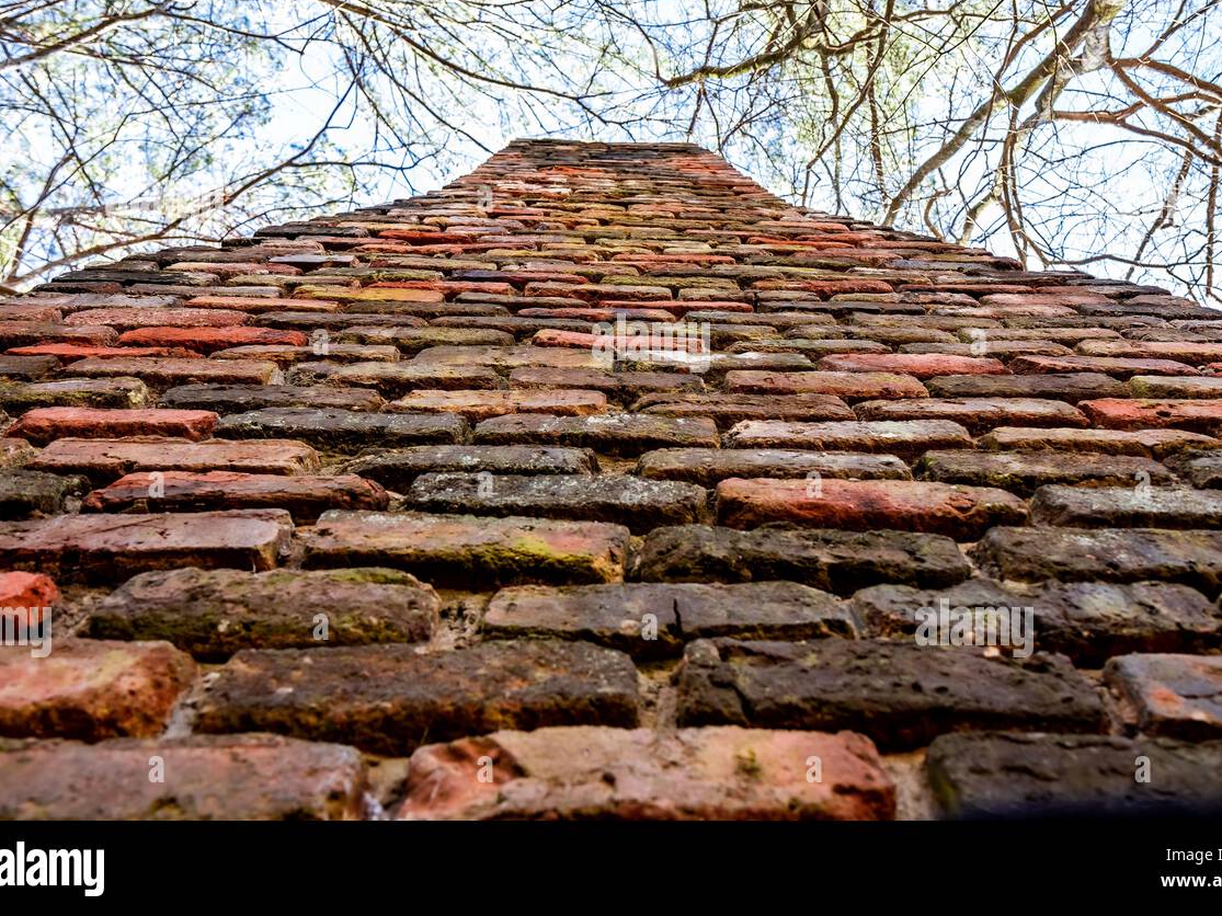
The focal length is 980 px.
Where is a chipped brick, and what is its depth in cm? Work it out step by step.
Pixel: (651, 777)
Opposite edges: (412, 777), (887, 777)
Size in the image = 887 − 412 = 475 px
Real size ≈ 20.0 cm
Distance from the camera = focal length × real size / size in the image = 980 × 20.0 / 475 = 41.3 cm
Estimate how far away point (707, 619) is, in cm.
50.6
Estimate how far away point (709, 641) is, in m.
0.491
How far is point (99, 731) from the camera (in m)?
0.427
